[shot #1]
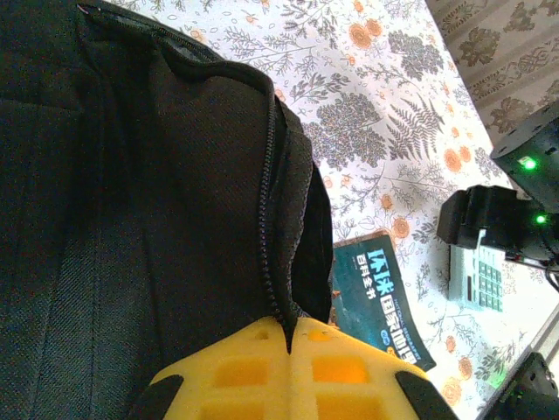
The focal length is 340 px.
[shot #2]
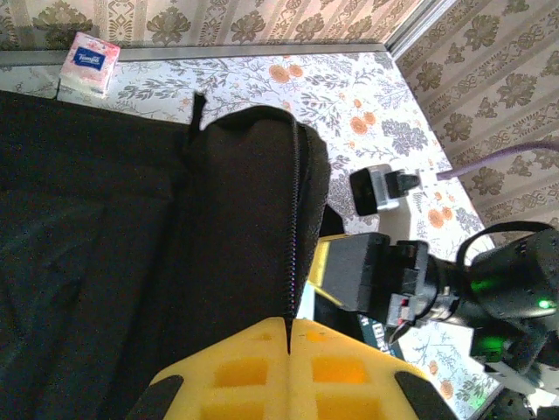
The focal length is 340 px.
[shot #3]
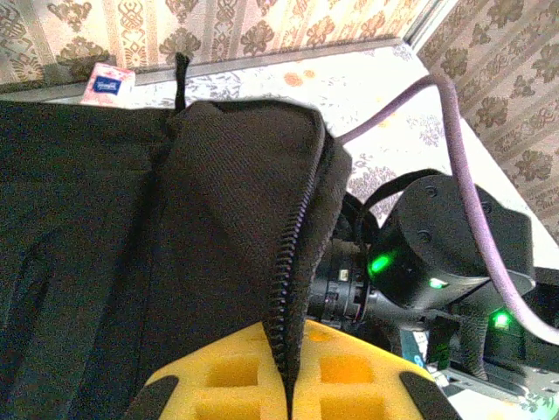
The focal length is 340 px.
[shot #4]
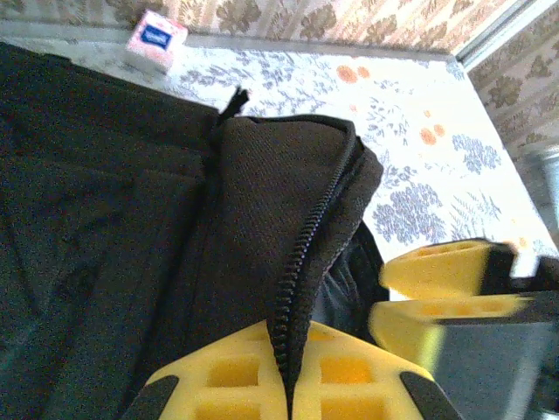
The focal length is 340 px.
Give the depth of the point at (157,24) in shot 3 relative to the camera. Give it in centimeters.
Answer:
48.8
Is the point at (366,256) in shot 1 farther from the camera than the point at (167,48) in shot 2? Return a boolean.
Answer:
False
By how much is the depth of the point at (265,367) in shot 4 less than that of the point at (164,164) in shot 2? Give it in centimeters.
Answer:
33.2
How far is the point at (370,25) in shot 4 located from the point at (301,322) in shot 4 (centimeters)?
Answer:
65.0
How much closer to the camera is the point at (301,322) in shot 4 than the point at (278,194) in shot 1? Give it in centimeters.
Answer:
2.5
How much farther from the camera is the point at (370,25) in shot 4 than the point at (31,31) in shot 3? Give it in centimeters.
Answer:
18.2
